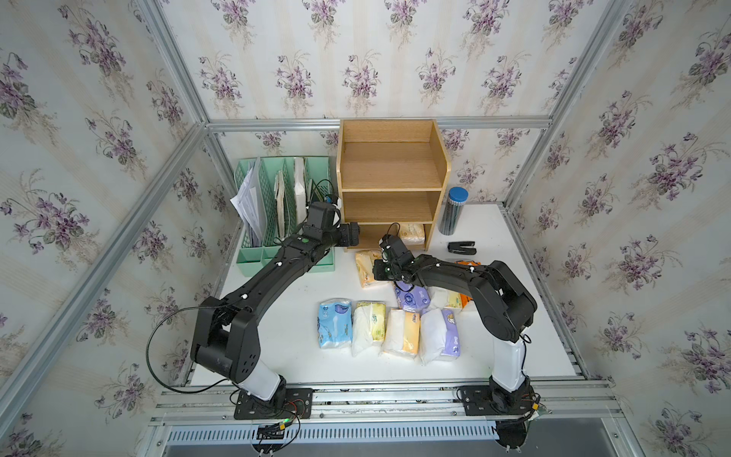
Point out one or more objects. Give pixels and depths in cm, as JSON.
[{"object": "blue tissue pack", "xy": [334, 312], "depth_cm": 86.1}, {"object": "yellow-green tissue pack", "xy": [367, 316], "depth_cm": 84.8}, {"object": "black stapler", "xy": [461, 247], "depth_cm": 106.4}, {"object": "blue-lidded cylindrical container", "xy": [457, 197], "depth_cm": 99.0}, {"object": "green plastic file organizer", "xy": [275, 195], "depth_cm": 96.1}]
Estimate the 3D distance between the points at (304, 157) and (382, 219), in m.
0.360
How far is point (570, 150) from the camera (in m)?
0.920
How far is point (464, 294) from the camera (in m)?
0.588
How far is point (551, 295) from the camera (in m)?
1.008
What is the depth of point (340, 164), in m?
0.778
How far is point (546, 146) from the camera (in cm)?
102.0
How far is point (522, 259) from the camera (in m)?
1.059
